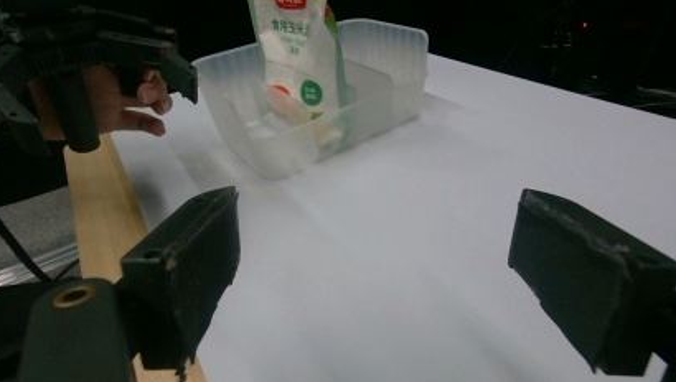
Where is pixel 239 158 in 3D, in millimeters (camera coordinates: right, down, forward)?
(-106, -35, 389)

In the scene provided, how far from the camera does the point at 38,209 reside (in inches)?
53.87

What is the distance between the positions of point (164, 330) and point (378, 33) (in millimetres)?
453

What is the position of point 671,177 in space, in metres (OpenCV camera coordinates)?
(0.289, -0.012, 0.308)

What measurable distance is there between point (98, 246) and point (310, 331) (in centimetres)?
20.7

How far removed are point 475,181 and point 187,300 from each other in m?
0.300

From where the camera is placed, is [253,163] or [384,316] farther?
[253,163]

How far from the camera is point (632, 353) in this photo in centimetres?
6.6

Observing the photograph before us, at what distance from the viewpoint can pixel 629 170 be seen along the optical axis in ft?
1.048

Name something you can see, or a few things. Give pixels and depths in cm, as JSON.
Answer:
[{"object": "pouch", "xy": [295, 51], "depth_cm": 35.2}, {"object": "container", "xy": [378, 86], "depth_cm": 39.5}]

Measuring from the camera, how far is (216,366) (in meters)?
0.206

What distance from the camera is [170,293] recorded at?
0.207 feet

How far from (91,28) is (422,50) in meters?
0.312

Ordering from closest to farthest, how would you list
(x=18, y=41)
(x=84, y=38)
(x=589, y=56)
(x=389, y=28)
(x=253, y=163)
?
1. (x=18, y=41)
2. (x=84, y=38)
3. (x=253, y=163)
4. (x=389, y=28)
5. (x=589, y=56)

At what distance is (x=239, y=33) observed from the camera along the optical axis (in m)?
1.256

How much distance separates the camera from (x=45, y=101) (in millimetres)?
276

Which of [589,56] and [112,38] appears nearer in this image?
[112,38]

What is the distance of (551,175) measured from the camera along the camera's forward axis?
0.323 m
